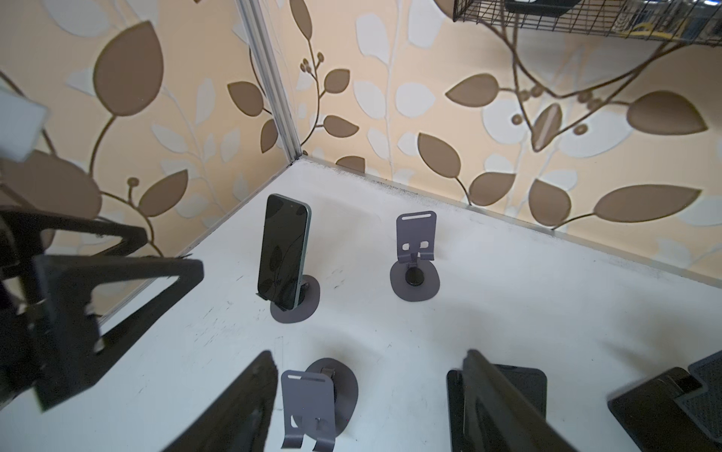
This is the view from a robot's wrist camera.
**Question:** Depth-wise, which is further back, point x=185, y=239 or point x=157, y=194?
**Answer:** point x=185, y=239

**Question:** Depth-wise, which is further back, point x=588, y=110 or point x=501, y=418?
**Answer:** point x=588, y=110

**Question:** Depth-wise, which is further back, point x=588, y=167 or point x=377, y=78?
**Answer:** point x=377, y=78

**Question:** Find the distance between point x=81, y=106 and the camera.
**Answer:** about 38.1 cm

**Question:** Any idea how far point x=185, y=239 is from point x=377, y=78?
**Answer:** about 53.8 cm

